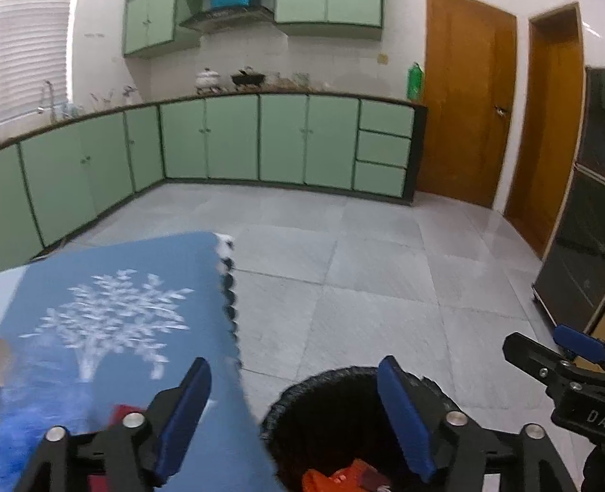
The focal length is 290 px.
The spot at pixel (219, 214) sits 175.9 centimeters from the camera.
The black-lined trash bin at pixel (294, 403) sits 39.9 centimeters from the camera.
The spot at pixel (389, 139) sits 187.7 centimeters from the camera.
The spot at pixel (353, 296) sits 110.6 centimeters from the camera.
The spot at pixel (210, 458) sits 14.0 centimeters from the camera.
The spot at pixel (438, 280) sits 123.3 centimeters from the camera.
